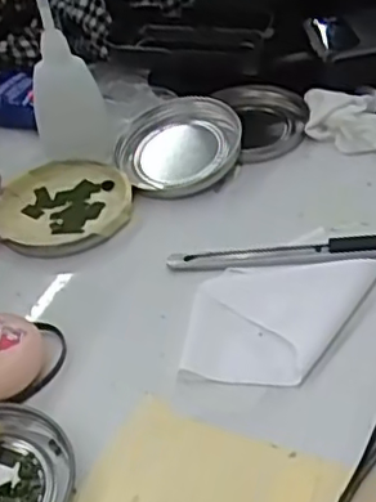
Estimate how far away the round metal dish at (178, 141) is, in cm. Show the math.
Opposite edges: (115, 147), (240, 146)
True size: about 7.7 cm
Apparent size = sqrt((240 - 115)^2 + (147 - 146)^2) = 125 px
Focal length: about 780 px
Distance from the camera = focal length * true size / apparent size = 780 * 7.7 / 125 = 48.0 cm
